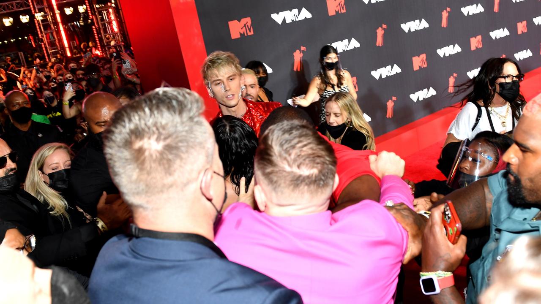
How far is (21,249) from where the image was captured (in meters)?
1.77

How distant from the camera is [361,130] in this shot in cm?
359

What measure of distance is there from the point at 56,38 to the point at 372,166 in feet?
76.4

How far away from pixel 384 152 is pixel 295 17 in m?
3.73

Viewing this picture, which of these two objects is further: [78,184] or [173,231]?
[78,184]

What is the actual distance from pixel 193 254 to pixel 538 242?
29.6 inches

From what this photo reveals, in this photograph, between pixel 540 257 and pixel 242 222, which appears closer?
pixel 540 257

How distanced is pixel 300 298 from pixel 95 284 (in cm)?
55

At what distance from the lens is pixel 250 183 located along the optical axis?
2086mm

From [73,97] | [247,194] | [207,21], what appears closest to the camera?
[247,194]

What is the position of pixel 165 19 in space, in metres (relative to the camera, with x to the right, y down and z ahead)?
(-1.09, -1.37, 4.42)

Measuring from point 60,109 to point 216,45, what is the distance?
4151 millimetres

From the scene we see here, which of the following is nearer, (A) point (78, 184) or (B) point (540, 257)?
(B) point (540, 257)

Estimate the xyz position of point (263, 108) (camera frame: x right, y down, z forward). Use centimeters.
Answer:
(-5, -36, 352)

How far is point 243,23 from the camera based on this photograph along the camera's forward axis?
487cm

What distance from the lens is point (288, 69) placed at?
5.35 metres

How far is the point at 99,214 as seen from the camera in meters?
2.65

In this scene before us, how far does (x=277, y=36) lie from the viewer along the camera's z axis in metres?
5.19

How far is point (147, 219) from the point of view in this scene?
1.12 metres

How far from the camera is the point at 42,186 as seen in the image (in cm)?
271

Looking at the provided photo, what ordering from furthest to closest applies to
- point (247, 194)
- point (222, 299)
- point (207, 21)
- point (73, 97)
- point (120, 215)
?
point (73, 97), point (207, 21), point (120, 215), point (247, 194), point (222, 299)

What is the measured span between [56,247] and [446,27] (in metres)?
6.79

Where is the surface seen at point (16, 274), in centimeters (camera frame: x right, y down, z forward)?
(-54, 26, 90)
